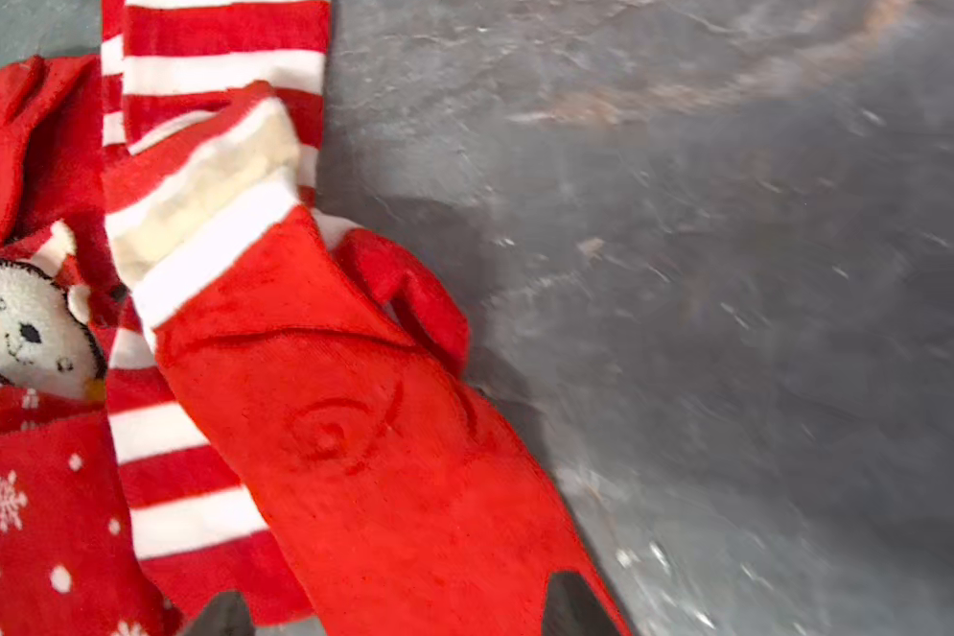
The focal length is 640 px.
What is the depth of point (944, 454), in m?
0.148
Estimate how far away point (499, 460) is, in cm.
18.2
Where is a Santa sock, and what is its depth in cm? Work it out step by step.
Pixel: (406, 498)
Opposite edges: (279, 542), (505, 423)
Size in the image = √((505 − 279)² + (542 − 423)²) = 255 px
True size ≈ 8.0 cm
Depth = focal length × true size / size in the image = 640 × 8.0 / 255 = 20.1 cm
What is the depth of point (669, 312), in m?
0.178
